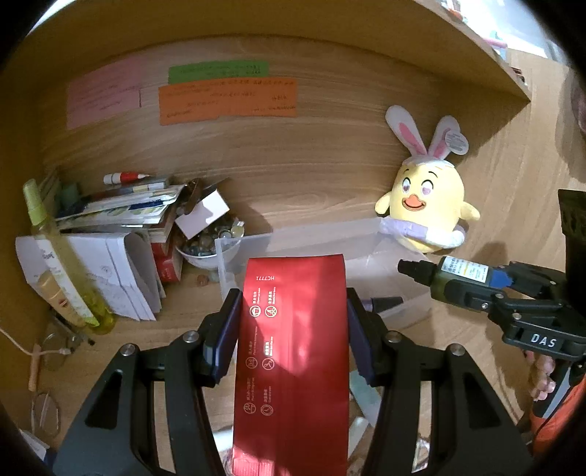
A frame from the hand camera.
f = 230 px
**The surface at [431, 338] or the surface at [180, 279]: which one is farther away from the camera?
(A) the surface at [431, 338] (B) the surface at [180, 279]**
B

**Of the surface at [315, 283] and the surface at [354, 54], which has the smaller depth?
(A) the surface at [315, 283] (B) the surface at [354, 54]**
A

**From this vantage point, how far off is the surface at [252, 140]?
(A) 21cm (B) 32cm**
B

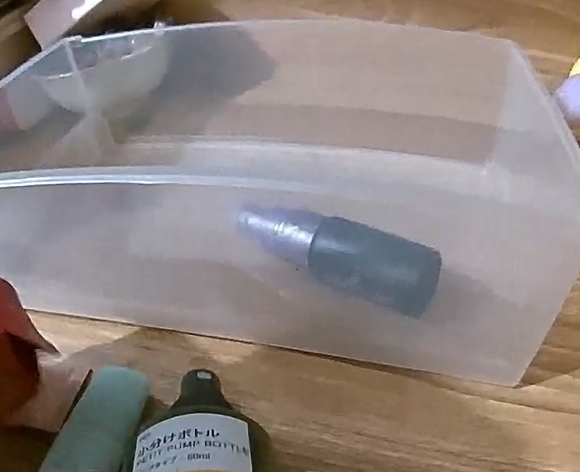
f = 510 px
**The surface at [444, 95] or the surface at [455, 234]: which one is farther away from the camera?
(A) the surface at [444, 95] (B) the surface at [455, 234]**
A

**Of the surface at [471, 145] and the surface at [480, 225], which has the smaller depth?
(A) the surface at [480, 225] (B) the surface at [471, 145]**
A

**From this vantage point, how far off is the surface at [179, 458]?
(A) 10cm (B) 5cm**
A

